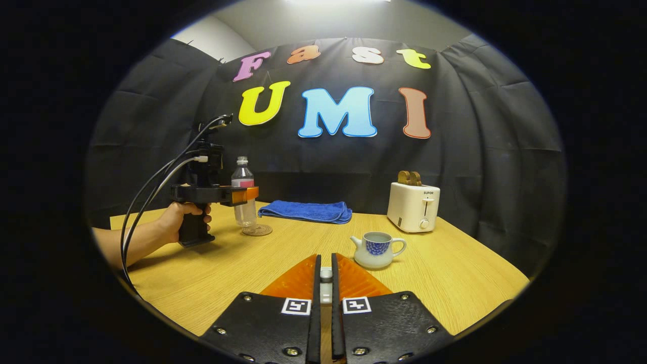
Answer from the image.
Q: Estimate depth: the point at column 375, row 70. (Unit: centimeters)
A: That's 61.5 centimeters.
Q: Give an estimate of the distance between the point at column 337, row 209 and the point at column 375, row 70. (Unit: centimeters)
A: I'd say 84.6 centimeters.
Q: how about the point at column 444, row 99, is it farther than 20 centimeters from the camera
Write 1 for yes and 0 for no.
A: 1
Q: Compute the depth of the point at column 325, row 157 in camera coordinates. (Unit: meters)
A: I'd say 0.683 meters.
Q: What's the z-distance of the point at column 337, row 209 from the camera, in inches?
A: Close to 24.9 inches.
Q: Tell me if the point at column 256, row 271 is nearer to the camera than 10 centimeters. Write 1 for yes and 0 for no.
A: 0
